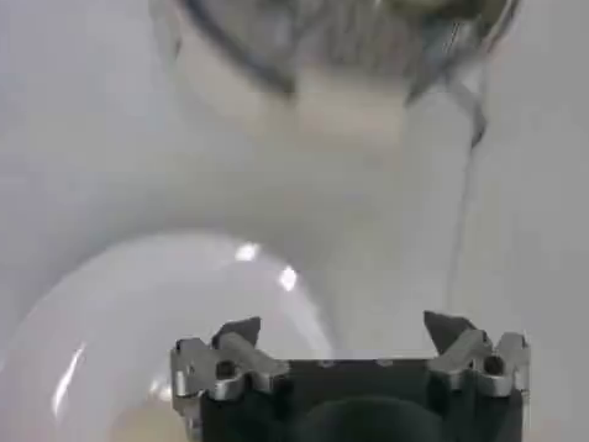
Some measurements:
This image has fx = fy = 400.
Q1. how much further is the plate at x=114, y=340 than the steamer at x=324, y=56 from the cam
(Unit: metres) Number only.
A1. 0.066

